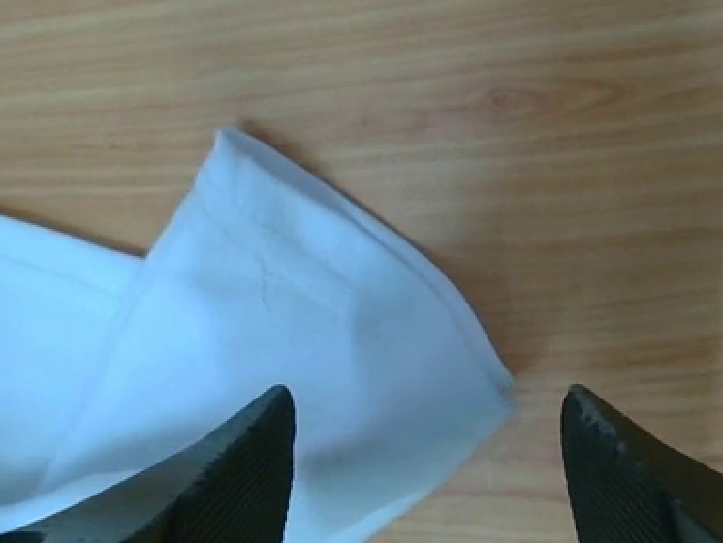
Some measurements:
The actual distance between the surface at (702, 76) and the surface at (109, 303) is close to 146 mm.
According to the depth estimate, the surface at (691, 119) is 135 mm from the camera.
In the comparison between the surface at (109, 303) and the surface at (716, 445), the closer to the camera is the surface at (716, 445).
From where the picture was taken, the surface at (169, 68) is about 173 mm away.
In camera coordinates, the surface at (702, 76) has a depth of 133 mm.
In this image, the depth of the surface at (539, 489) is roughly 166 mm.
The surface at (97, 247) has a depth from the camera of 191 mm.
